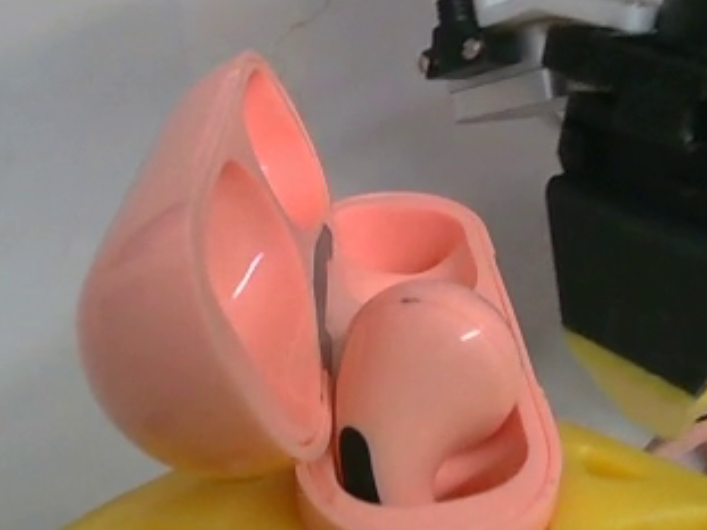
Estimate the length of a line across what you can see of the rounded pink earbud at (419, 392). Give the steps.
Actual size ≈ 1.4 cm
Edge pixels: (335, 392), (517, 392)
Apparent size = 517 − 335 = 182 px
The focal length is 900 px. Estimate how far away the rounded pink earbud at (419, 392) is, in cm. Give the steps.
Depth = focal length × actual size / apparent size = 900 × 1.4 / 182 = 6.9 cm
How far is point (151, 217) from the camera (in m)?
0.064
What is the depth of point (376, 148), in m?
0.362
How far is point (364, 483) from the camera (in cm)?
6.8
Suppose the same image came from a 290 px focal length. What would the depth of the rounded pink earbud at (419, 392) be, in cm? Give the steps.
Depth = focal length × actual size / apparent size = 290 × 1.4 / 182 = 2.2 cm
